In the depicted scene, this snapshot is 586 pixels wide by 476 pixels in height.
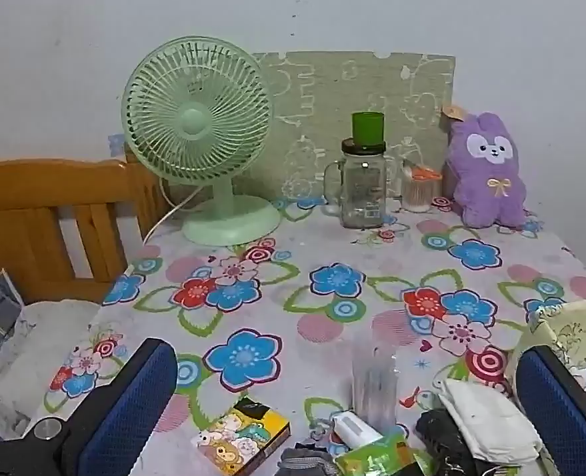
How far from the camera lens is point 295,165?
31.14 inches

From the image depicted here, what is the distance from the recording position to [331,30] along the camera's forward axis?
66.9 cm

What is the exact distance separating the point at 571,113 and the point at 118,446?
92.7 cm

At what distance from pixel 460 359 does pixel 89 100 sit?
0.804m

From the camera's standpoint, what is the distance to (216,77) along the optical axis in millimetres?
505

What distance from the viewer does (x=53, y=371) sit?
50.8 centimetres

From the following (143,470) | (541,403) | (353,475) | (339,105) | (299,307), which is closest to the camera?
(541,403)

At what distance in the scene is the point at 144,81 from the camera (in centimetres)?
50.7

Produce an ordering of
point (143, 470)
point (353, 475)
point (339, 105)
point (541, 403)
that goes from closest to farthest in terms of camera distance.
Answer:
point (541, 403), point (353, 475), point (143, 470), point (339, 105)

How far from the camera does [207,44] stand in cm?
49.3

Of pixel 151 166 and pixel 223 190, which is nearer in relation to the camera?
pixel 151 166

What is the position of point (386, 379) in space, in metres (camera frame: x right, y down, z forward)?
(0.073, 0.114, 0.312)

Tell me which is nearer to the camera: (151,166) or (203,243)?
(151,166)

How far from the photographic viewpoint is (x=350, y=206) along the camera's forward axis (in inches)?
26.43

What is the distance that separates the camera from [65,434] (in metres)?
0.069

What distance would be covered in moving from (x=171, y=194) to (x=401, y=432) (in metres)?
0.664

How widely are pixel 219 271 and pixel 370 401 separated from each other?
1.104 feet

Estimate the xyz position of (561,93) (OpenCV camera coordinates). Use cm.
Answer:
(54.7, -30.1, 67.6)

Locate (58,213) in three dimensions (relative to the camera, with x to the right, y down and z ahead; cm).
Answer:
(-55.0, -5.1, 84.5)

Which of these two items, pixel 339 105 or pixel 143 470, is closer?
pixel 143 470

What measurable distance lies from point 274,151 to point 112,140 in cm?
34.3

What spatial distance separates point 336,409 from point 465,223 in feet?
1.476

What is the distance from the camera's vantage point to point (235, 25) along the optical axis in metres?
0.672
